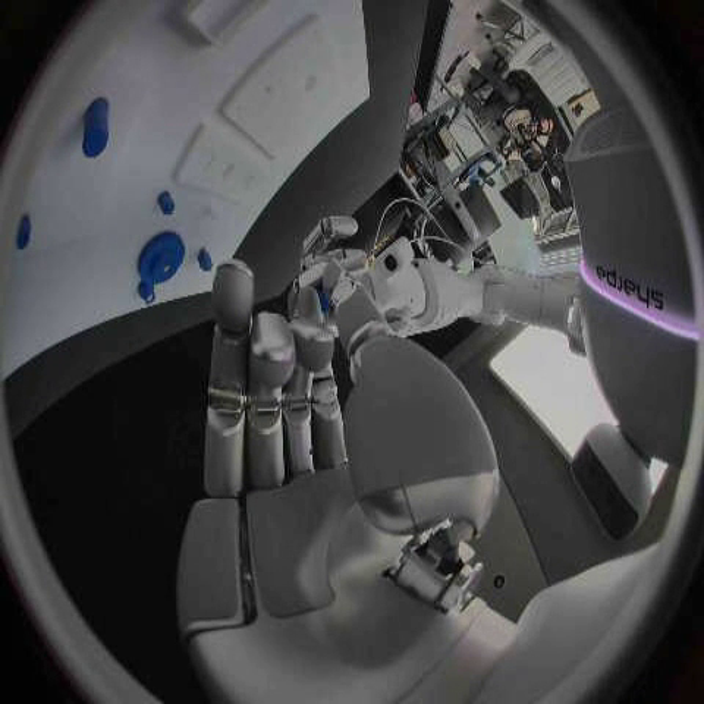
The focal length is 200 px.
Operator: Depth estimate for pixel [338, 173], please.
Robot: approximately 353 mm
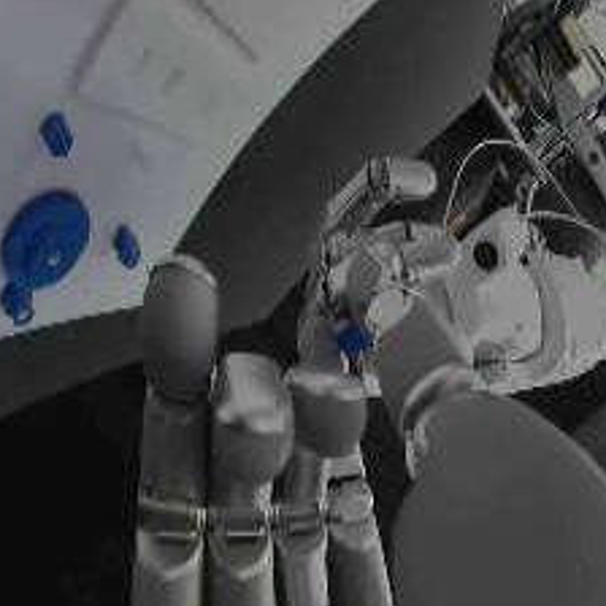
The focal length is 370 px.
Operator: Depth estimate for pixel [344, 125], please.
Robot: approximately 433 mm
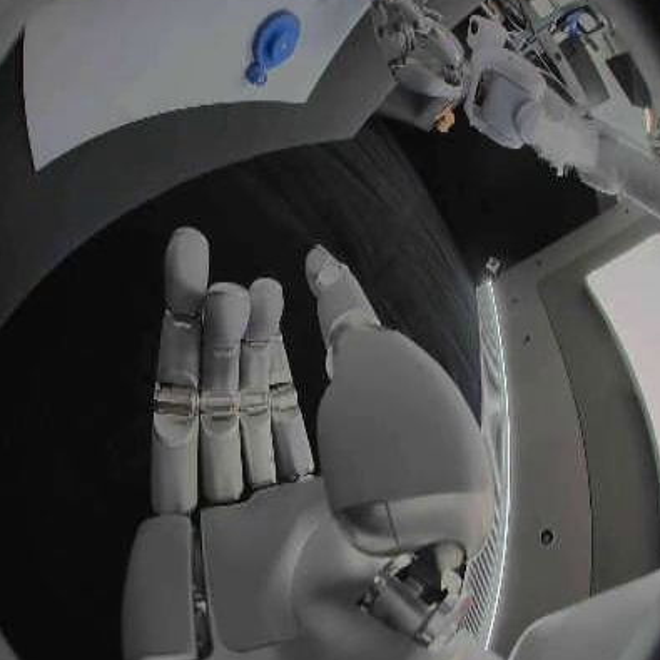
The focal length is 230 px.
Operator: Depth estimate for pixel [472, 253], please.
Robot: approximately 2388 mm
